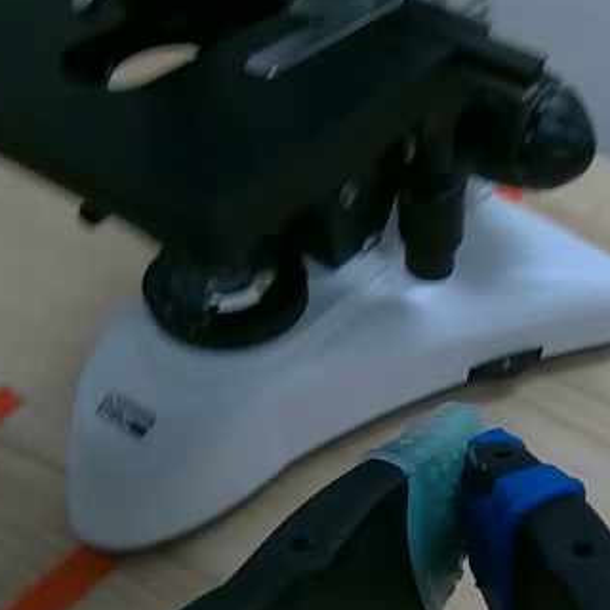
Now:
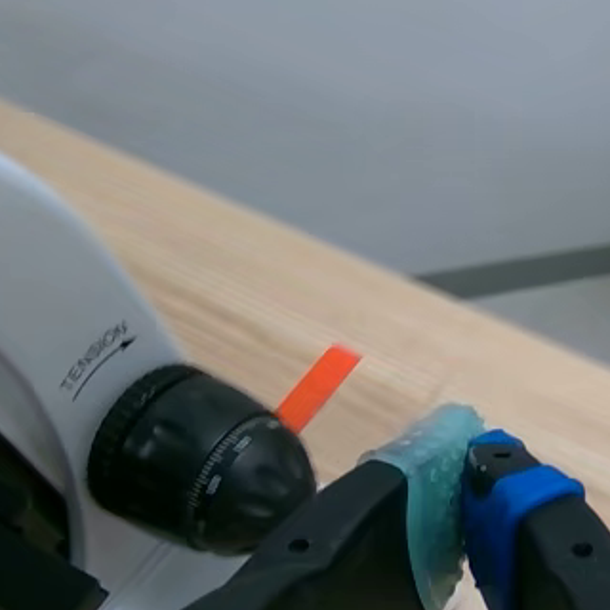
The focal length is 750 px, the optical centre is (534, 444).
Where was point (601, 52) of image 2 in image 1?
out of view
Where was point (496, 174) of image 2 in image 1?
hidden
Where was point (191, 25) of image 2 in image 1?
out of view
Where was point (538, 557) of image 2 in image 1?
on the gripper
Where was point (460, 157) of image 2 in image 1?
hidden
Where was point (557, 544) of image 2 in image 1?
on the gripper
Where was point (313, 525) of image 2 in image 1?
on the gripper
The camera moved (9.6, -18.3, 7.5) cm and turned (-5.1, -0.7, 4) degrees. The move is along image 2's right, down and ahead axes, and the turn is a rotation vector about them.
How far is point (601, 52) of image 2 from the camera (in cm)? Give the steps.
In image 1: out of view, so can't triangulate
Depth ≈ 113.9 cm
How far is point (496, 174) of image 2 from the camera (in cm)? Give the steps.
In image 1: hidden, so can't triangulate
Depth ≈ 128.8 cm
